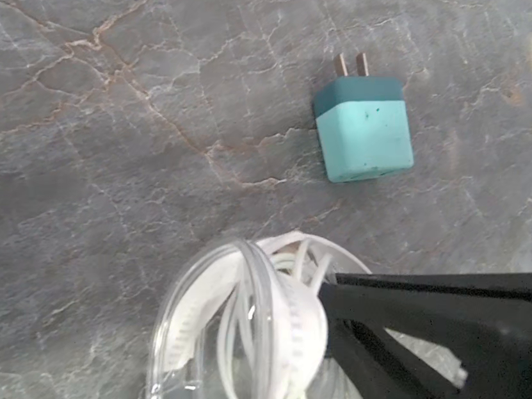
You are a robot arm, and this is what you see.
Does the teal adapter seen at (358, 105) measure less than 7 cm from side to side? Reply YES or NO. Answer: YES
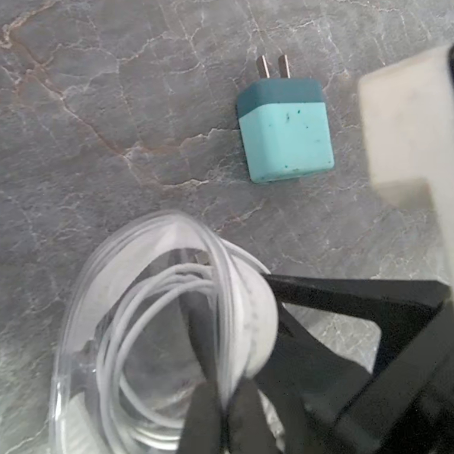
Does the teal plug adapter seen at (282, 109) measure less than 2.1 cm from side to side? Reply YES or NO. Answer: NO
